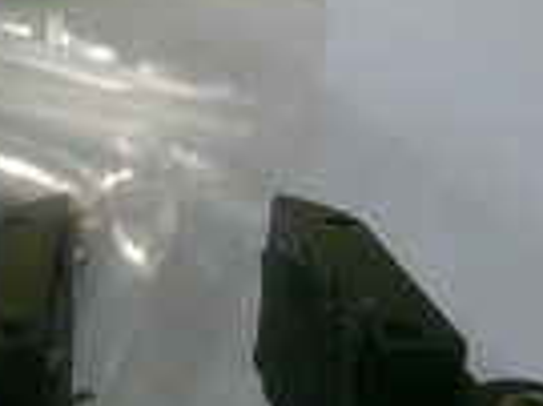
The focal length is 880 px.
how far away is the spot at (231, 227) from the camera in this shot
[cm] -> Around 18.2 centimeters
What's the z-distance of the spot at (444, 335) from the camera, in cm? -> Around 7.8 centimeters
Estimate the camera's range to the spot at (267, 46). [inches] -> Around 8.0 inches
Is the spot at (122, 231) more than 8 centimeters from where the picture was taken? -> Yes
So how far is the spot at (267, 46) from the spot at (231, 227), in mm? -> Around 45 millimeters
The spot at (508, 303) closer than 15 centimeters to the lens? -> No
